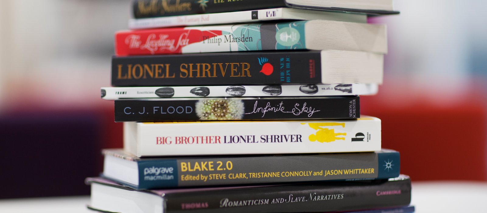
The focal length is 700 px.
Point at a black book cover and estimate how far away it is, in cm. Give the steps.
Pixel: (236, 109)
Endpoints: (115, 109), (358, 107)
Size in the image = sqrt((358 - 115)^2 + (109 - 107)^2) = 243 px
Actual size: about 19.9 cm
Depth = focal length * actual size / size in the image = 700 * 19.9 / 243 = 57.3 cm
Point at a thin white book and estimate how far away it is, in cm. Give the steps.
Pixel: (237, 91)
Endpoints: (101, 93), (378, 89)
Size in the image = sqrt((378 - 101)^2 + (93 - 89)^2) = 277 px
Actual size: about 22.8 cm
Depth = focal length * actual size / size in the image = 700 * 22.8 / 277 = 57.6 cm
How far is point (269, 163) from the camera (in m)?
0.567
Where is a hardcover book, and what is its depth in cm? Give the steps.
Pixel: (246, 169)
Endpoints: (103, 173), (400, 166)
Size in the image = sqrt((400 - 103)^2 + (173 - 166)^2) = 297 px
Actual size: about 23.9 cm
Depth = focal length * actual size / size in the image = 700 * 23.9 / 297 = 56.3 cm
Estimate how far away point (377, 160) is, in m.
0.584
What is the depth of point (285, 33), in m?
0.567
